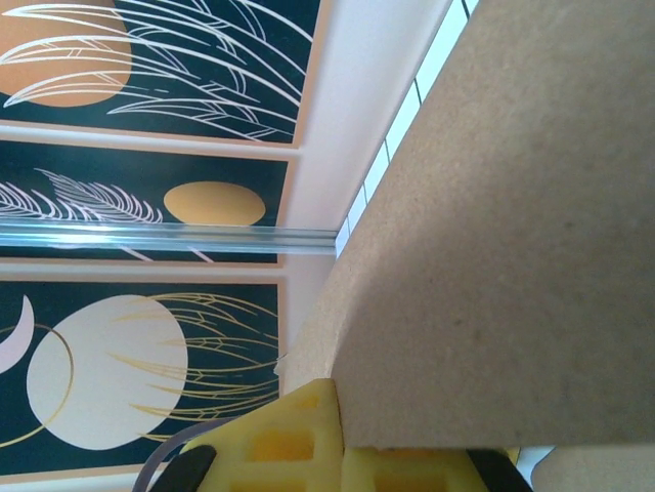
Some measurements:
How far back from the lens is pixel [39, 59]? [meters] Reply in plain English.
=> Pixel [39, 59] appears at a camera distance of 0.442 meters.
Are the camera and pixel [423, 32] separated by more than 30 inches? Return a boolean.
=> false
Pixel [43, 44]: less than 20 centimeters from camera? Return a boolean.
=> false
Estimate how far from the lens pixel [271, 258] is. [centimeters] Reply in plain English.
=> In this image, the depth of pixel [271, 258] is roughly 83.1 centimeters.
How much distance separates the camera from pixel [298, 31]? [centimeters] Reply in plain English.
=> From the lens, pixel [298, 31] is about 43.1 centimeters away.
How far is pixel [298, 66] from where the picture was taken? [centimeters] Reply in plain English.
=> From the viewpoint of this photo, pixel [298, 66] is 47.1 centimeters away.
